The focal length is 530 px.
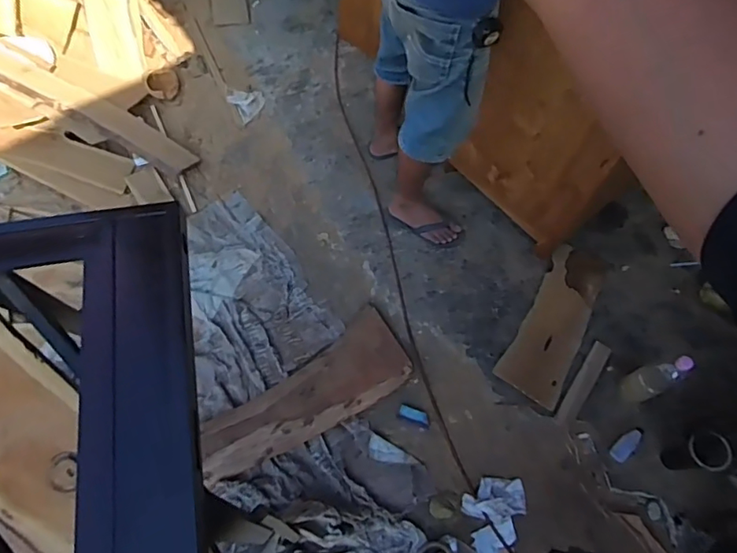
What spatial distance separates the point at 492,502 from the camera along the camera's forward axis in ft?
4.468

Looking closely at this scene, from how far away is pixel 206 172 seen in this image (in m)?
1.816

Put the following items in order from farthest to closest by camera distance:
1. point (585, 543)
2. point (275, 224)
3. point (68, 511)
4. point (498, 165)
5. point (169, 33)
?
point (169, 33), point (275, 224), point (498, 165), point (585, 543), point (68, 511)

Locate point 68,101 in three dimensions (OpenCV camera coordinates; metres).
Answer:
(-0.951, -0.555, 1.664)

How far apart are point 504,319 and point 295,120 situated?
0.998 meters

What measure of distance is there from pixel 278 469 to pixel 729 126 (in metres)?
1.380

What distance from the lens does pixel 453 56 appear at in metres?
1.138

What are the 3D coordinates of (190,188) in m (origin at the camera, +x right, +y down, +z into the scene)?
(-0.604, -0.297, 1.781)

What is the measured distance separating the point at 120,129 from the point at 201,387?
88.6cm

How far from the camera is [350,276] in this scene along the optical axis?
1639 millimetres

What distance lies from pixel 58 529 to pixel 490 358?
109.7 centimetres

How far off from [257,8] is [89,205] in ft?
3.315

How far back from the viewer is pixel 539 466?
1.400m

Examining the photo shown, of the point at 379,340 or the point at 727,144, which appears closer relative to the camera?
the point at 727,144

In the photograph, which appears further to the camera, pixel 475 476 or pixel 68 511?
pixel 475 476

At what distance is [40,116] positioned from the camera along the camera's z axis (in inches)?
65.21

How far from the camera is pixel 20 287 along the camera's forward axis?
83.5 cm

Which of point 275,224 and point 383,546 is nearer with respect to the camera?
point 383,546

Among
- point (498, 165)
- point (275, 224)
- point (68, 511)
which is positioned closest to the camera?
point (68, 511)

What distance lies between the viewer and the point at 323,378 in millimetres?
1483

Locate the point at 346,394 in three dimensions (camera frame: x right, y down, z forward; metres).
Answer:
(-0.061, 0.332, 1.484)

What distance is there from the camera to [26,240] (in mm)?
840

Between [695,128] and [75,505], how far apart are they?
770 mm
